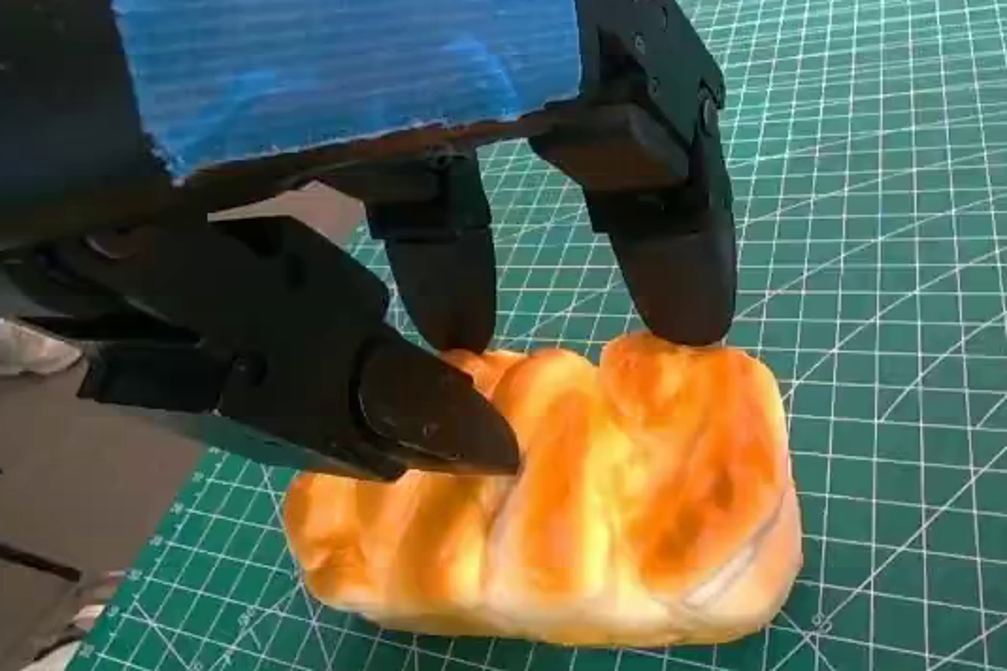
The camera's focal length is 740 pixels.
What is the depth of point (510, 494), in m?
0.138
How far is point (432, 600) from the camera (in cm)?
13.9
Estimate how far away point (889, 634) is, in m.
0.144
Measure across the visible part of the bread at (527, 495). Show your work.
Actual span ~ 10.4 cm
Edges: (284, 509), (791, 481)
Apparent span = sqrt((791 - 284)**2 + (509 - 481)**2) = 508 px
